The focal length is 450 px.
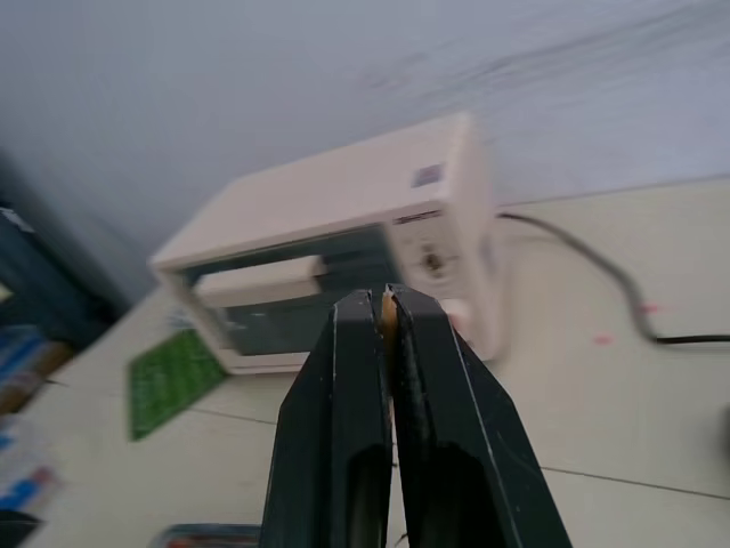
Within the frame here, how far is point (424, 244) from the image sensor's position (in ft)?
1.234

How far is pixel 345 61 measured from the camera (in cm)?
63.5

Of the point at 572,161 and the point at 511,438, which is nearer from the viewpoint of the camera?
the point at 511,438

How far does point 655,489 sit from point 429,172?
0.943ft

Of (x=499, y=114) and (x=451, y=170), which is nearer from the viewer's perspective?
(x=451, y=170)

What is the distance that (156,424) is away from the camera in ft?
1.902

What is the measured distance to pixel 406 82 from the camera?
0.622 meters

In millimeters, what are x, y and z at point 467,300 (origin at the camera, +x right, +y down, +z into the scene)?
(98, 25, 404)

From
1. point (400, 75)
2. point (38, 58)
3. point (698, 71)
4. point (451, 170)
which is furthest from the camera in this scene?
point (38, 58)

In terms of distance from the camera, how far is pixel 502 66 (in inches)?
22.27

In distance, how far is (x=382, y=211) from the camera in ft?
1.211

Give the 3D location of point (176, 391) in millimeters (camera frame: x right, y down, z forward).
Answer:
(-254, 164, 624)

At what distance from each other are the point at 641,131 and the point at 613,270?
20.4cm

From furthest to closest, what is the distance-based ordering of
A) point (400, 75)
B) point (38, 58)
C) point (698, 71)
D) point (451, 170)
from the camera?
point (38, 58) > point (400, 75) > point (698, 71) > point (451, 170)

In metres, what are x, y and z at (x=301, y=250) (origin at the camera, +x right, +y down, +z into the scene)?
(-0.053, -0.021, 0.421)

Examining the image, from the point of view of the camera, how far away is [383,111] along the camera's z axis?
0.654m

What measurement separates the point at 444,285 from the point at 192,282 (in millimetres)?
276

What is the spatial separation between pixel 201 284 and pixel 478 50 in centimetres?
44.2

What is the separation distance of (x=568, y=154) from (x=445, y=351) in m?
0.607

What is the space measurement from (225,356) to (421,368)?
0.514 m

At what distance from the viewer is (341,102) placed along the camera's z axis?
26.43 inches

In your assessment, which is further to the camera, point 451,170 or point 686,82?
point 686,82

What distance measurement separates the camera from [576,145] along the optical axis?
0.582m
